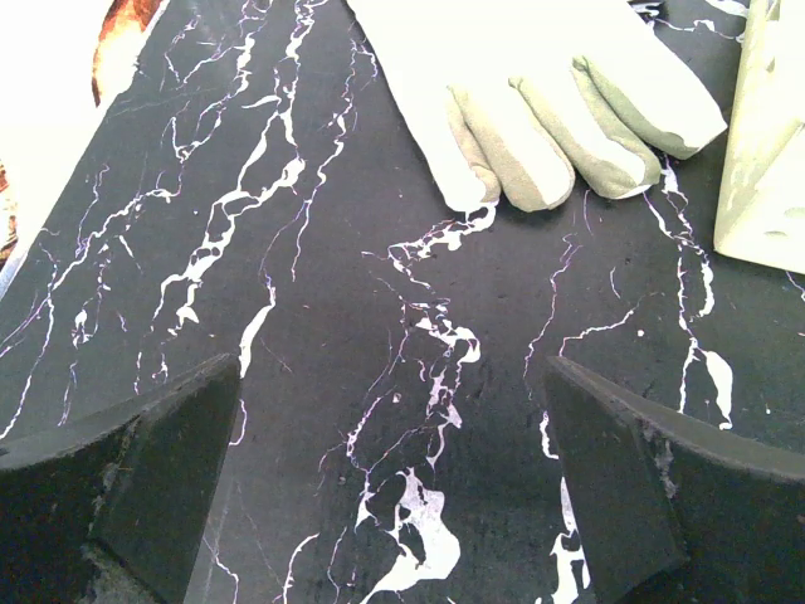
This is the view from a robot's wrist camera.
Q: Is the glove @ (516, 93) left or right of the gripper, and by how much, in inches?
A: Something like 2.6 in right.
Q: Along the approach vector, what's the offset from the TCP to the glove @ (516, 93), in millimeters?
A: About 175 mm.
